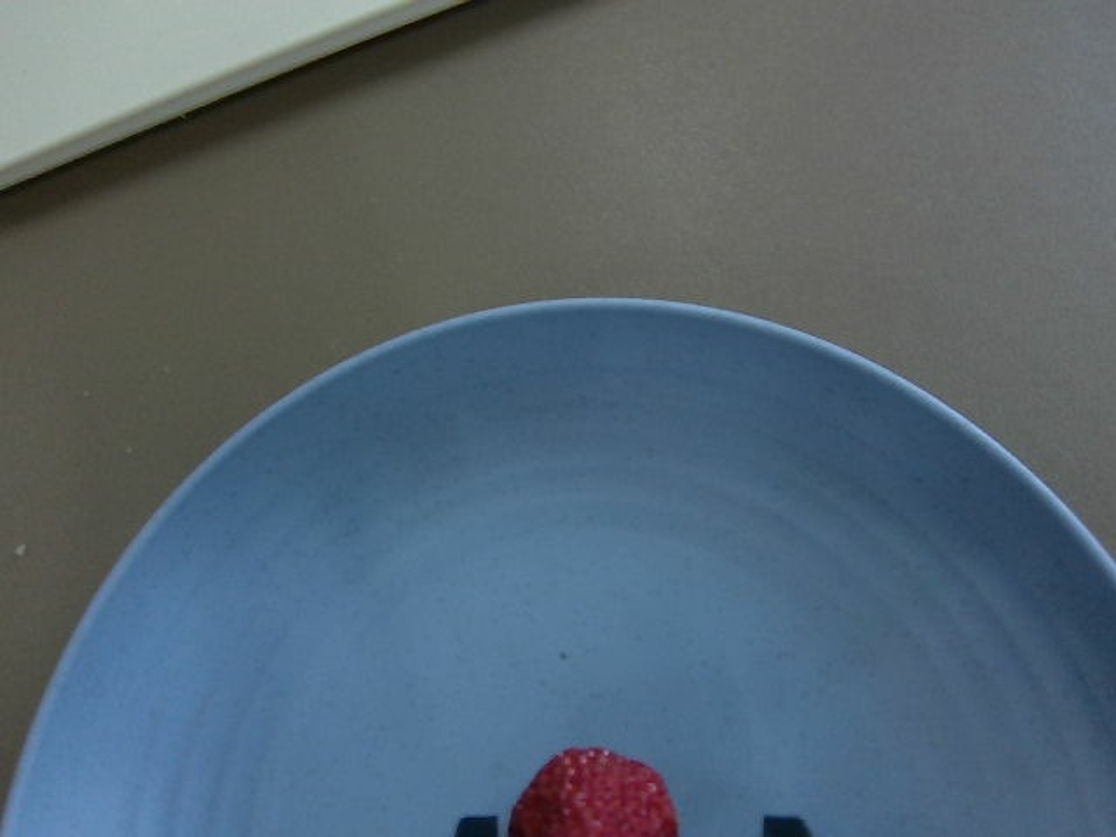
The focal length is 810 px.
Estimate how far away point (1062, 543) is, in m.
0.15
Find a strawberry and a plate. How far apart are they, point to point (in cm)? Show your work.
Strawberry: at (593, 799), depth ≈ 14.5 cm
Plate: at (523, 522), depth ≈ 18.6 cm
Difference across the image ≈ 4.7 cm
Depth difference = 18.6 - 14.5 = 4.1 cm
Straight-line distance = √(difference across the image² + depth difference²) = √(4.7² + 4.1²) = 6.2 cm
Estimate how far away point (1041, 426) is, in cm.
18.6
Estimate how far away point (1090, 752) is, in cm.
14.7
